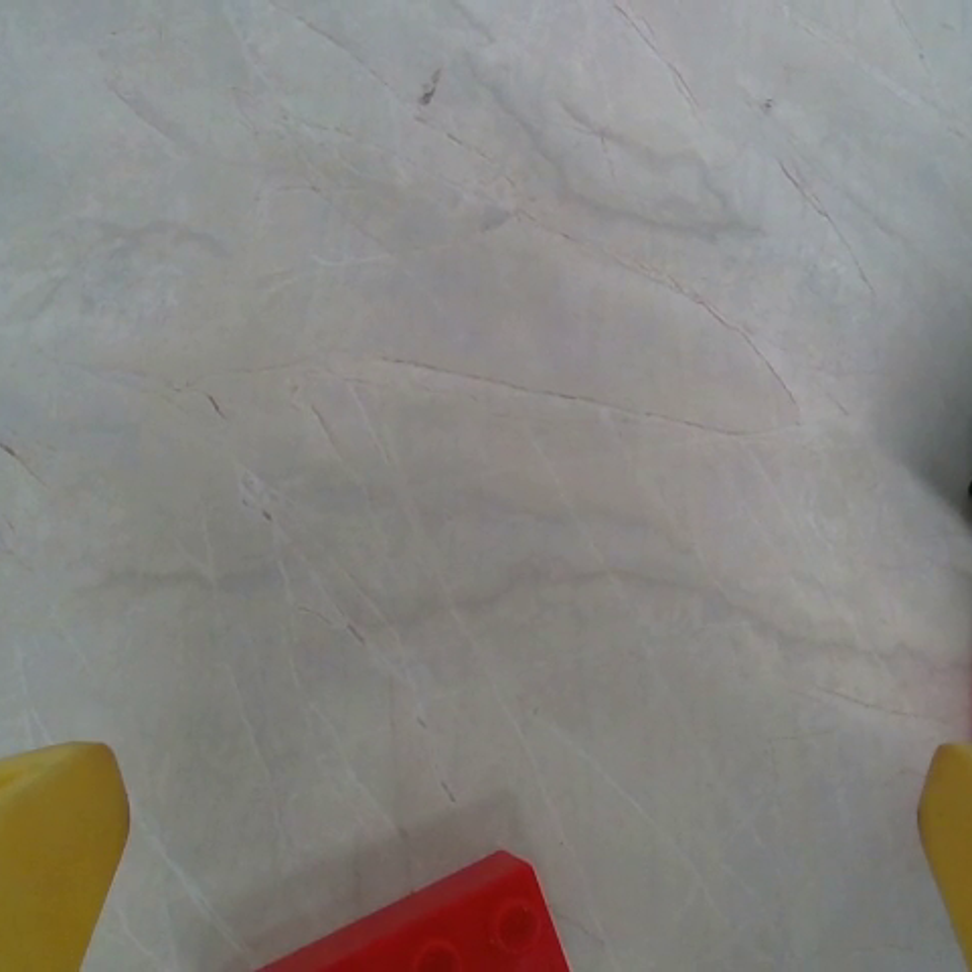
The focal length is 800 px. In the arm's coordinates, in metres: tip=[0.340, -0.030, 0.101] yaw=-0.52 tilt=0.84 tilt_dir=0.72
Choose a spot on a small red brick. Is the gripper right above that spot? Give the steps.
Small red brick: pixel (418, 922)
Spot straight below the gripper: (385, 777)
Gap right in the picture ≈ 0.004 m
Gap up in the picture ≈ -0.025 m
Picture right, in the arm's axes = (cos(yaw), sin(yaw)) = (cos(-0.52), sin(-0.52)) = (0.868, -0.497)
Picture up, in the arm's axes = (-sin(yaw), cos(yaw)) = (0.497, 0.868)
Move = gap right · picture right + gap up · picture up = 0.004 · (0.868, -0.497) + (-0.025) · (0.497, 0.868) = (-0.009, -0.024) m
Target = tip + move = (0.340, -0.030) + (-0.009, -0.024) = (0.331, -0.054) m
Length of the move = √((-0.009)² + (-0.024)²) = 0.026 m
Lined up (within 0.02 m)? 0.026 ≥ 0.02, so no
